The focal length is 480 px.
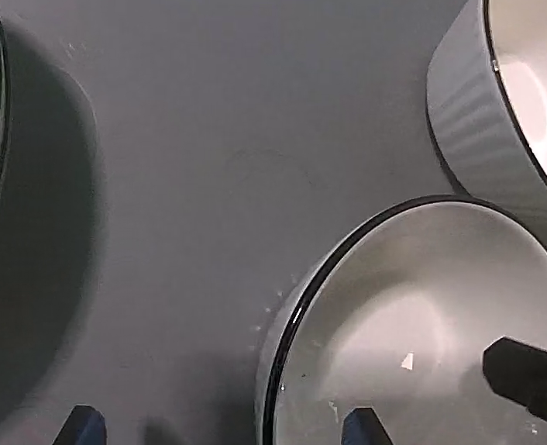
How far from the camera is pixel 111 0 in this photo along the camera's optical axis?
6.23 inches

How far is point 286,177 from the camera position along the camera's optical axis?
16.9 centimetres

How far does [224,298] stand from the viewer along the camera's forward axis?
0.157 m

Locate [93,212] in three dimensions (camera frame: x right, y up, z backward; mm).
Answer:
(-58, 4, -148)

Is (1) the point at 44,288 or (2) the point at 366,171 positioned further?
(2) the point at 366,171

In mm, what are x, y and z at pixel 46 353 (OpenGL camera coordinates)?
(-73, -41, -137)

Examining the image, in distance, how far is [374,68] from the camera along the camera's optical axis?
187 millimetres

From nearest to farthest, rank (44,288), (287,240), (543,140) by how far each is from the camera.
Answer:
(44,288)
(287,240)
(543,140)

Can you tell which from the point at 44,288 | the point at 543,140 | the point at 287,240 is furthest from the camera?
the point at 543,140

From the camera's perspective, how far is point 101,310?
0.145 meters

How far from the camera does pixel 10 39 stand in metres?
0.145

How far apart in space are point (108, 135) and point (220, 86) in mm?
43

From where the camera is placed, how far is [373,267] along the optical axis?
0.483ft

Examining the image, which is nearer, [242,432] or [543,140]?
[242,432]

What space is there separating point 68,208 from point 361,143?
109 mm

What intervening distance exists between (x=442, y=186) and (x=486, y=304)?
58 mm

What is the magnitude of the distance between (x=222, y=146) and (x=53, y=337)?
86 millimetres

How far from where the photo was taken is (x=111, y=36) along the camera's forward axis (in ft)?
0.514

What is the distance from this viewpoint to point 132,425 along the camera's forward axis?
0.468ft

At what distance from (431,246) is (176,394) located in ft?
0.314

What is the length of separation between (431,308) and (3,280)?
0.478 ft

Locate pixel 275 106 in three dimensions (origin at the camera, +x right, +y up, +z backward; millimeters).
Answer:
(1, 43, -172)

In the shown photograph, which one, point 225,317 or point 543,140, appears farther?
point 543,140
